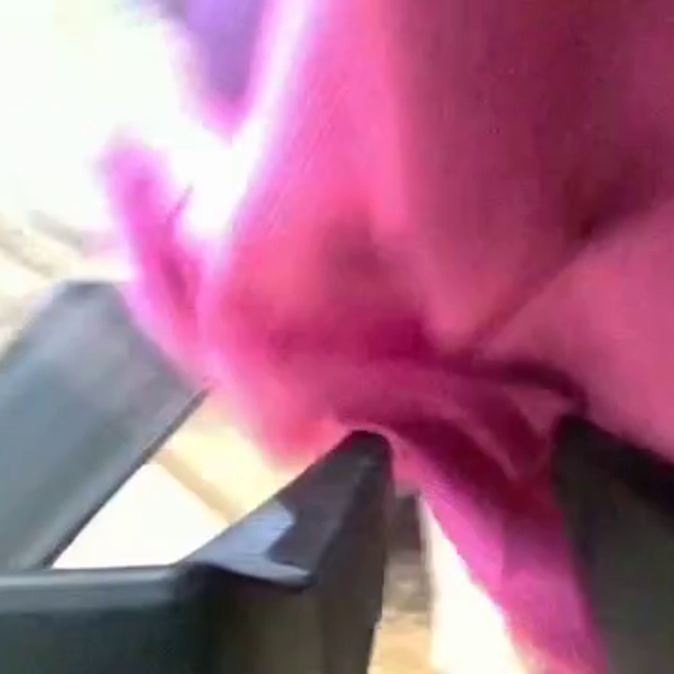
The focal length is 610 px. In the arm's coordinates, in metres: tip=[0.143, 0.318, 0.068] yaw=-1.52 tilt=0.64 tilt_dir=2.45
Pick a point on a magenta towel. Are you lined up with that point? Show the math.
Magenta towel: at (630, 214)
Going straight down, the gripper lands at: (487, 441)
Offset right in the image ≈ 0.011 m
Offset up in the image ≈ 0.040 m
Image right, in the arm's axes = (cos(yaw), sin(yaw)) = (cos(-1.52), sin(-1.52)) = (0.051, -0.999)
Image up, in the arm's axes = (-sin(yaw), cos(yaw)) = (0.999, 0.051)
Move = offset right × image right + offset up × image up = 0.011 × (0.051, -0.999) + 0.040 × (0.999, 0.051) = (0.041, -0.009) m
New position = tip + move = (0.143, 0.318) + (0.041, -0.009) = (0.184, 0.309) m
Distance to move = √(0.041² + (-0.009)²) = 0.042 m
Lined up (within 0.02 m)? 0.042 ≥ 0.02, so no
